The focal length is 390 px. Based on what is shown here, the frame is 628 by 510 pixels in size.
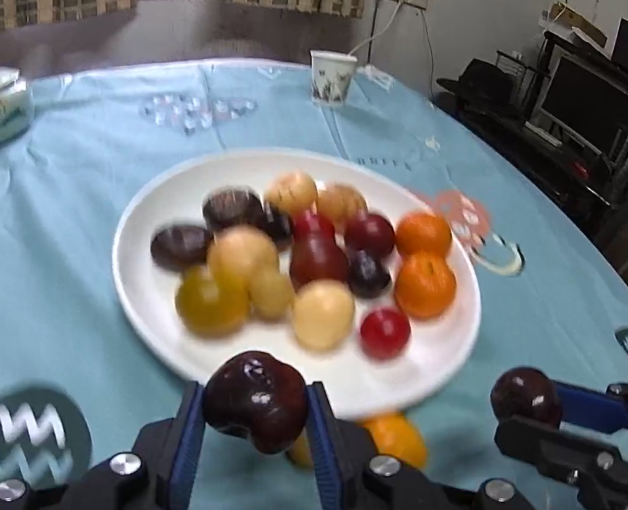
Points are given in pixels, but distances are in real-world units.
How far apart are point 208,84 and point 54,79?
0.30m

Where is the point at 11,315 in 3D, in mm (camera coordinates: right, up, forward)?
(-198, -36, 197)

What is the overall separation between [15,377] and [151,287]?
0.10 metres

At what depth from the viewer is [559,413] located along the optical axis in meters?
0.13

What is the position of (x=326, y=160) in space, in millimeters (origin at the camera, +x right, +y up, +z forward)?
(13, 87, 354)

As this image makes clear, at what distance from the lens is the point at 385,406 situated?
0.18 metres

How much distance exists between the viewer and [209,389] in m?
0.11

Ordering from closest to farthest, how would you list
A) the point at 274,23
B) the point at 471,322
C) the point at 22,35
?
1. the point at 471,322
2. the point at 22,35
3. the point at 274,23

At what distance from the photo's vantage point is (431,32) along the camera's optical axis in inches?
48.32

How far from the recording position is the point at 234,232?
0.25 metres

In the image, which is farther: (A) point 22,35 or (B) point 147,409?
(A) point 22,35

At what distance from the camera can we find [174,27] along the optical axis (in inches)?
37.20

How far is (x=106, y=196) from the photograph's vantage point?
1.022 feet

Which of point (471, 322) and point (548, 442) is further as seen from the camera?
point (471, 322)

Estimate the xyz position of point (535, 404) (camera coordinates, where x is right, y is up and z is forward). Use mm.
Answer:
(91, -56, 129)

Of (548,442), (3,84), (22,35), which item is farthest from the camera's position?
(22,35)

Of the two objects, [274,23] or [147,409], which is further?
[274,23]

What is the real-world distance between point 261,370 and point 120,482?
0.06 m

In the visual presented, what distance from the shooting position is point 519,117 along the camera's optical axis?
1145 mm

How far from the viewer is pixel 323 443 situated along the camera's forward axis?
89 millimetres

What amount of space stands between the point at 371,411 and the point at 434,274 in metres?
0.11

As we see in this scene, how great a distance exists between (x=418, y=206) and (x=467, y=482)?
0.736 feet

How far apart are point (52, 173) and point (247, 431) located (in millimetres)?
357
